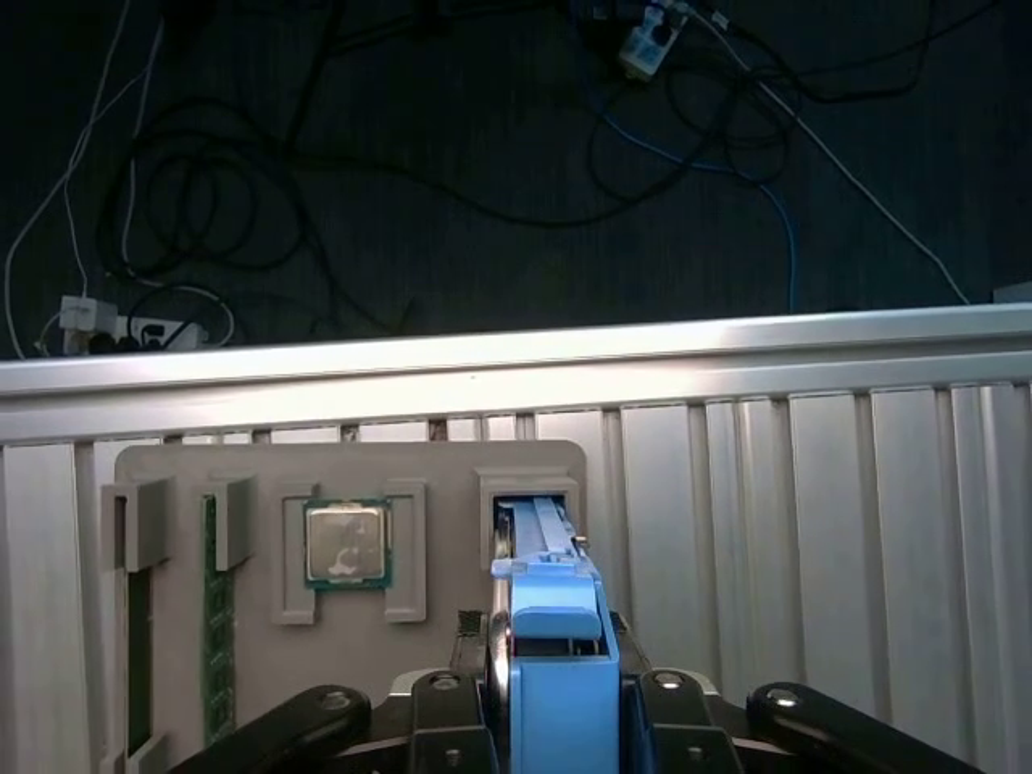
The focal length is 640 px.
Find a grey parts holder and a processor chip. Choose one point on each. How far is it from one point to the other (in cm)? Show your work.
Grey parts holder: at (299, 637), depth ≈ 27.6 cm
Processor chip: at (345, 531), depth ≈ 26.7 cm
Offset across the image ≈ 5.4 cm
Depth offset = 27.6 - 26.7 = 0.9 cm
Distance = sqrt(offset across the image^2 + depth offset^2) = sqrt(5.4^2 + 0.9^2) = 5.5 cm
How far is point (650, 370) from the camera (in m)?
0.295
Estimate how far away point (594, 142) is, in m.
1.130
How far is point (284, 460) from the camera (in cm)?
27.8
